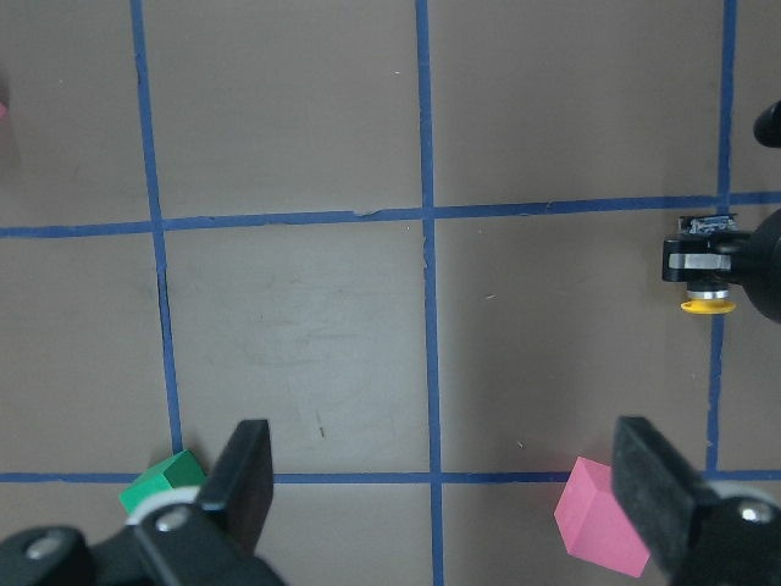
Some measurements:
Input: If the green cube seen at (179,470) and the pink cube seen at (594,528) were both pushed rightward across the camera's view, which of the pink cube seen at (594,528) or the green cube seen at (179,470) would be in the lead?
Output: the pink cube
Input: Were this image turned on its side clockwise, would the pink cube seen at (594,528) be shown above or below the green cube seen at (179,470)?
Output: below
